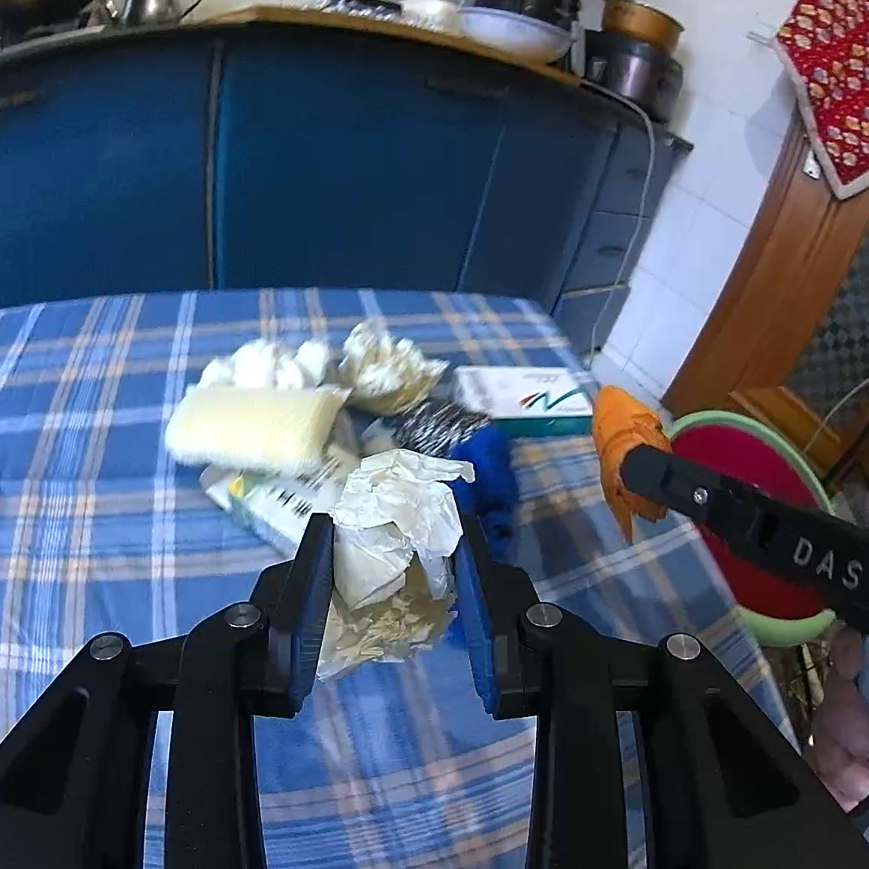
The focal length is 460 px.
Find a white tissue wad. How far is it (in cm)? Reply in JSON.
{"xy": [390, 373], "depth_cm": 25.4}
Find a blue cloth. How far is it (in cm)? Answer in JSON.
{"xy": [32, 519], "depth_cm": 18.6}
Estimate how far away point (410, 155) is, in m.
0.610
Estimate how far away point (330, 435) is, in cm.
20.6
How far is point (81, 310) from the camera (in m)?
0.322
